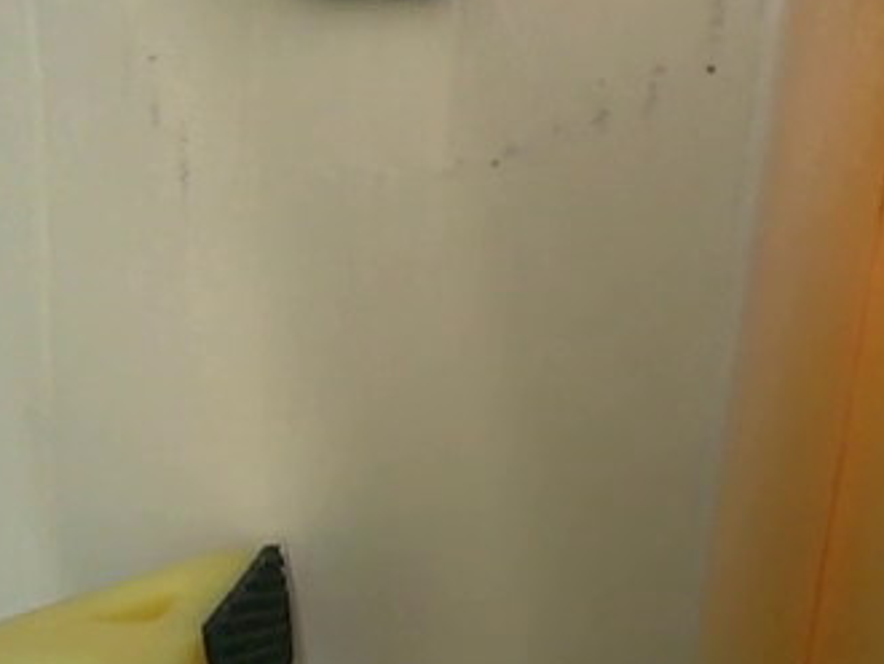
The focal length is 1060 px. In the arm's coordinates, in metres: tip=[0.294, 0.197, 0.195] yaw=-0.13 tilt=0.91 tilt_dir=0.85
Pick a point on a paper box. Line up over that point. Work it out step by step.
Paper box: pixel (614, 293)
Going straight down, the gripper lands at: (575, 606)
Gap right in the picture: about -0.014 m, after correcting for the viewing angle (in raw pixels, the point is right of the landing spot)
Gap up in the picture: about 0.023 m
Picture right, in the arm's axes = (cos(yaw), sin(yaw)) = (cos(-0.13), sin(-0.13)) = (0.992, -0.130)
Picture up, in the arm's axes = (-sin(yaw), cos(yaw)) = (0.130, 0.992)
Move = gap right * picture right + gap up * picture up = -0.014 * (0.992, -0.130) + 0.023 * (0.130, 0.992) = (-0.011, 0.025) m
Target = tip + move = (0.294, 0.197) + (-0.011, 0.025) = (0.283, 0.222) m
Distance to move = sqrt((-0.011)^2 + 0.025^2) = 0.027 m
Lined up before the move (within 0.02 m)? 0.027 >= 0.02, so no
